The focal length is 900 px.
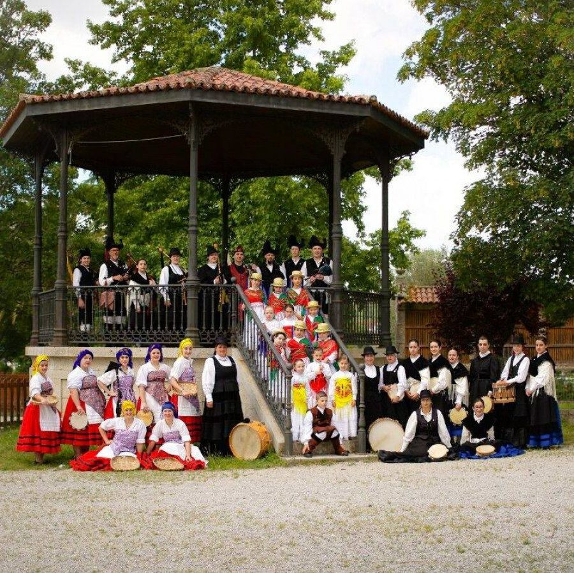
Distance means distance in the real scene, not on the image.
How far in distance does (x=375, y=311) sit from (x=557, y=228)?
194 inches

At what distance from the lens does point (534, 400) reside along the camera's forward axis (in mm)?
14086

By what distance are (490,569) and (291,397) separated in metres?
6.33

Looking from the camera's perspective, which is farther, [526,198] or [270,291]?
[526,198]

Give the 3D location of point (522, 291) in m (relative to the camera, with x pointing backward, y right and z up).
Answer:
(-21.53, 5.64, -0.13)

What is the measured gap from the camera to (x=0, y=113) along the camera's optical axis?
24516 millimetres

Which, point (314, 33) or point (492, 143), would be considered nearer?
point (492, 143)

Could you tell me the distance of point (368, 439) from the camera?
1319 centimetres

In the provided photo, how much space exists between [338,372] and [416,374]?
58.5 inches

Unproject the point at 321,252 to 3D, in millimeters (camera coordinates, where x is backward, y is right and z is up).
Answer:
(-16469, 624, 624)

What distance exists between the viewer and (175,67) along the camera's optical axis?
28.5 metres

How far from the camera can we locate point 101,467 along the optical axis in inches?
475

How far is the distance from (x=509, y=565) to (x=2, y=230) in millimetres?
19812

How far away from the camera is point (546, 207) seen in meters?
20.0

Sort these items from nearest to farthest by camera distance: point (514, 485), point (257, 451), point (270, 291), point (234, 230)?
1. point (514, 485)
2. point (257, 451)
3. point (270, 291)
4. point (234, 230)

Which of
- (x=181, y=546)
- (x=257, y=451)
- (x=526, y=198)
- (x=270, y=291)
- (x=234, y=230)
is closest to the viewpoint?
(x=181, y=546)

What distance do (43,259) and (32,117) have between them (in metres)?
9.29

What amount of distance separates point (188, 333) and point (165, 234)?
13.5 meters

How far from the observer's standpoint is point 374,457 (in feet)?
41.8

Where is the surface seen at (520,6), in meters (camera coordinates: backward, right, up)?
(-20.75, 5.39, 6.45)

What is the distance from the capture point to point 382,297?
17.1 meters

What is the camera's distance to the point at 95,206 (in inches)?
1056

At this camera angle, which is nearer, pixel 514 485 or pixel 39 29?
pixel 514 485
